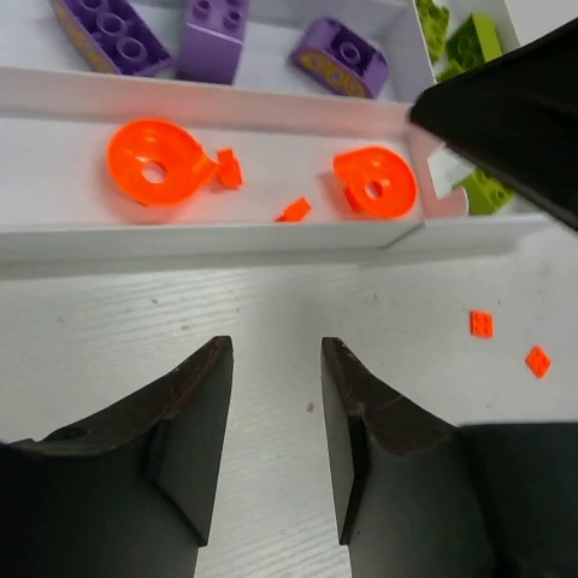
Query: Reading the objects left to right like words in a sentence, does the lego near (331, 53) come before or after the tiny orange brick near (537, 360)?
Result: before
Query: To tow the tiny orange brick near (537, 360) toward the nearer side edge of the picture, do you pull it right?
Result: yes
